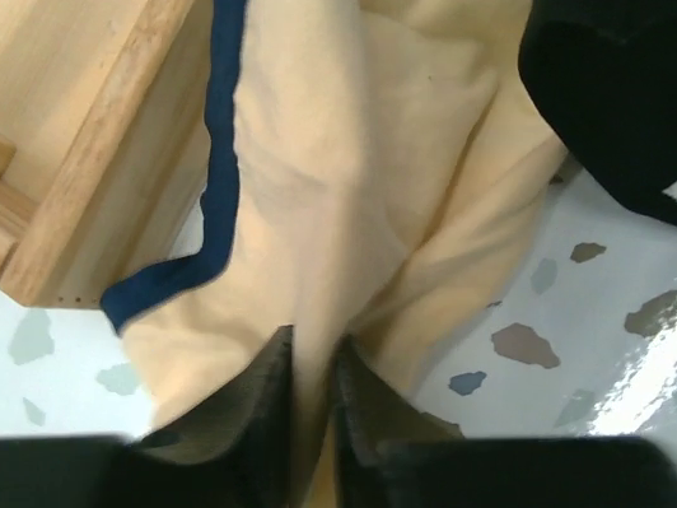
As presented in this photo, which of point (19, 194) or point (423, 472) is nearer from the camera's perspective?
point (423, 472)

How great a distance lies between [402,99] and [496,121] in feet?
0.11

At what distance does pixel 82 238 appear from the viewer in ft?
0.52

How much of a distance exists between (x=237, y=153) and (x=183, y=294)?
0.05m

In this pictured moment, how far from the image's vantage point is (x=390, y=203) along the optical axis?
0.15m

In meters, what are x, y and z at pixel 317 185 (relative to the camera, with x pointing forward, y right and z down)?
(0.134, -0.006, -0.019)

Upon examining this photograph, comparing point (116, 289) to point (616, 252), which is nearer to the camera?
point (616, 252)

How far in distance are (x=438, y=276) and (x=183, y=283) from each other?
0.09m

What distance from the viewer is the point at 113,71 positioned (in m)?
0.15

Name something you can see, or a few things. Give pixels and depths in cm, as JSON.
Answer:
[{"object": "speckled table", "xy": [589, 311], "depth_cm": 15.3}, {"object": "wooden tray", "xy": [55, 94], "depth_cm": 22.4}]

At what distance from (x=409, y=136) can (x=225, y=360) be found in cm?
9.3

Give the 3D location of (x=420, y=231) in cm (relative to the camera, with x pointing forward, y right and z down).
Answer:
(15.5, 2.6, -0.7)

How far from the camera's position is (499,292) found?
16.1cm

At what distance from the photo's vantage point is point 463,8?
6.17 inches

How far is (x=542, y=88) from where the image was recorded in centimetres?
13.4

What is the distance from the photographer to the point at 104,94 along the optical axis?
0.15 meters

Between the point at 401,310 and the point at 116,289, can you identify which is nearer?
the point at 401,310

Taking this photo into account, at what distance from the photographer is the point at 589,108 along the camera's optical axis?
139mm
